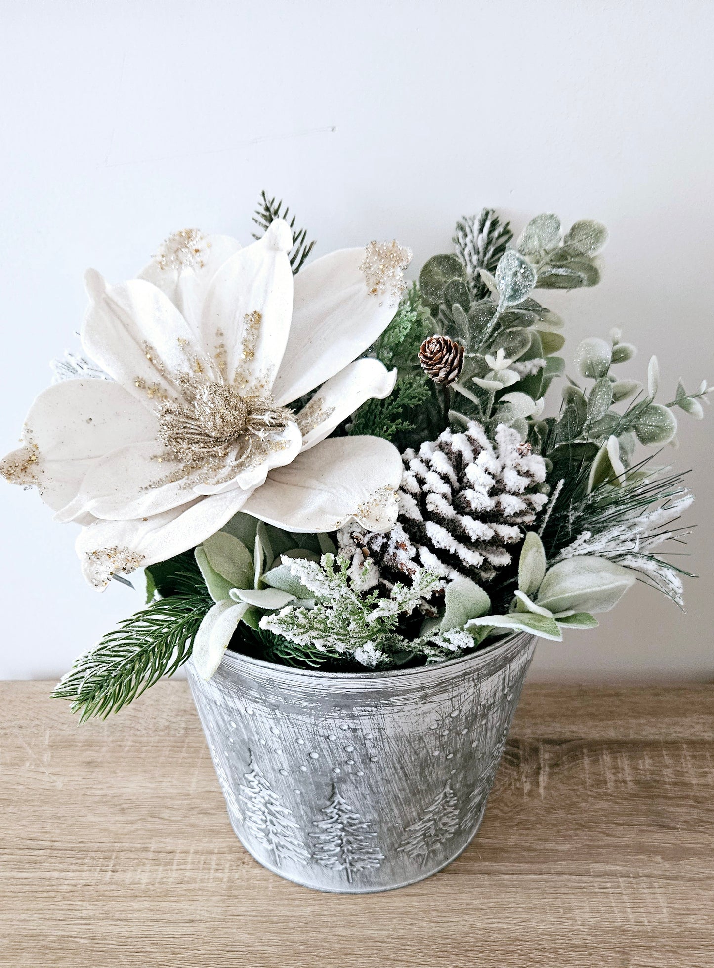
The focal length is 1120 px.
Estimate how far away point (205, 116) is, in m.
0.572
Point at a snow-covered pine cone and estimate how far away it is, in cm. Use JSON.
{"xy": [456, 508], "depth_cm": 47.5}
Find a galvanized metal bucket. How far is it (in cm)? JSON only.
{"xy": [359, 762], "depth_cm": 50.9}
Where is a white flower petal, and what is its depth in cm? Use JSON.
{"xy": [152, 537], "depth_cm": 48.1}
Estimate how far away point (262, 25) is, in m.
0.554
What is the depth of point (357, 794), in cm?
52.3
